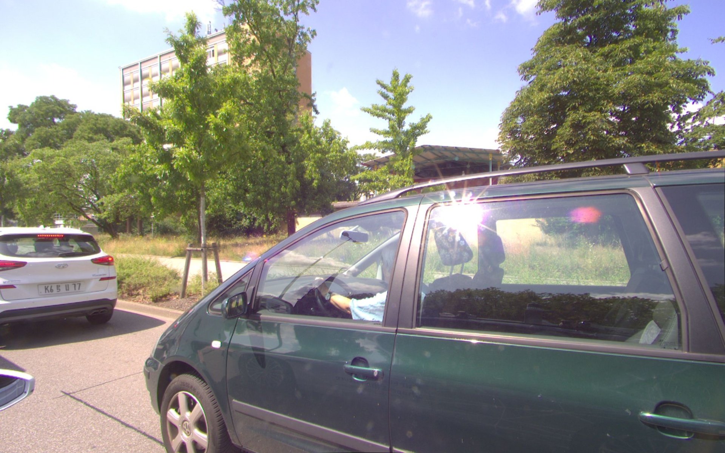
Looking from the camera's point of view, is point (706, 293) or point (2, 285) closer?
point (706, 293)

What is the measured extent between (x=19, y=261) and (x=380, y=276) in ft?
17.0

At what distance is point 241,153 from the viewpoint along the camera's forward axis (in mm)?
8461

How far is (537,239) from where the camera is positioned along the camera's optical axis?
1.41m

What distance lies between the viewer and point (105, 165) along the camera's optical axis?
30.3 m

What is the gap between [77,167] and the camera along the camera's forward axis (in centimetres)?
2630

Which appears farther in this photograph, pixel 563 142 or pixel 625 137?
pixel 563 142

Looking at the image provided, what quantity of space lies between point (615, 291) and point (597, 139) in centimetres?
1143

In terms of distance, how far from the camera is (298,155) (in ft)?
70.6

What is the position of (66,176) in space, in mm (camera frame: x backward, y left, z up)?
(-30201, 24129, 4424)

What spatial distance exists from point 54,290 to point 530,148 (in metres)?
14.7

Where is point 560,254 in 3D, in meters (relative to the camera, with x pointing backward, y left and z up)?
(-1.44, -0.77, -0.08)

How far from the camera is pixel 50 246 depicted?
6.17m

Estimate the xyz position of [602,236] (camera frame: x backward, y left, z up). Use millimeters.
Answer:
(-1401, -903, -11)

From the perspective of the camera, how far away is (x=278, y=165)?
1906cm

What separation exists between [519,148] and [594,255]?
13.6m

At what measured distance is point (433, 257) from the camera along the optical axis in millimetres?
1691

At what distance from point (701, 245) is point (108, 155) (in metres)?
33.1

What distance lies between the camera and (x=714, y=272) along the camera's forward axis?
1152 millimetres

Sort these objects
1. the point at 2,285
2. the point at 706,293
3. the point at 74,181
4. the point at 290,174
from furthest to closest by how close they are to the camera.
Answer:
1. the point at 74,181
2. the point at 290,174
3. the point at 2,285
4. the point at 706,293

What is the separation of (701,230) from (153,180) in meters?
20.9

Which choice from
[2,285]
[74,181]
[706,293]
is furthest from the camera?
[74,181]

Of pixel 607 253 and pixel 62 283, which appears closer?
pixel 607 253
